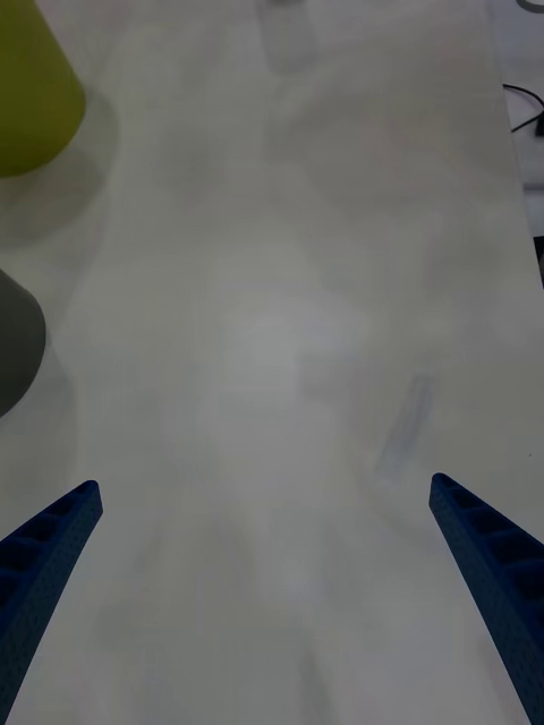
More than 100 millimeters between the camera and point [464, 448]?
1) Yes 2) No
1) Yes
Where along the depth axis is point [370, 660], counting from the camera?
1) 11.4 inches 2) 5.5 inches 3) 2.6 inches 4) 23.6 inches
1) 11.4 inches
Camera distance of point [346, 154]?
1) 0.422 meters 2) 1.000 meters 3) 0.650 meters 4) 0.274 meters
1) 0.422 meters
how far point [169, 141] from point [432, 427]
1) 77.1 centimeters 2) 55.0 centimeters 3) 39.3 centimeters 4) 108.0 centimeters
3) 39.3 centimeters
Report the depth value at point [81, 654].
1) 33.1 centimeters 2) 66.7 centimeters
1) 33.1 centimeters
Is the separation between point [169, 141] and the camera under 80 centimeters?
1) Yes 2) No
1) Yes
